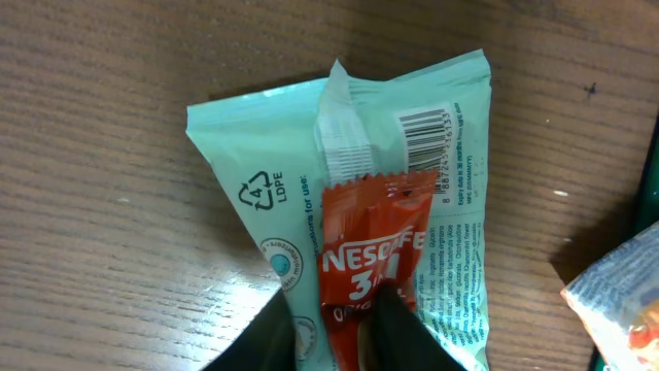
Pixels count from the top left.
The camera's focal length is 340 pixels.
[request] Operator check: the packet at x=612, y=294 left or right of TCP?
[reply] Right
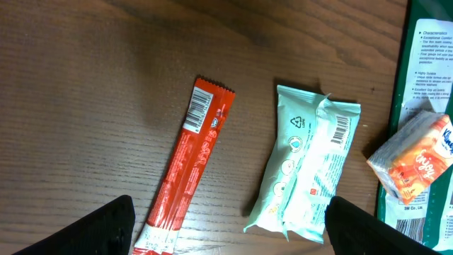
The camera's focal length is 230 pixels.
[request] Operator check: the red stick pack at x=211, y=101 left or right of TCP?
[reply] Left
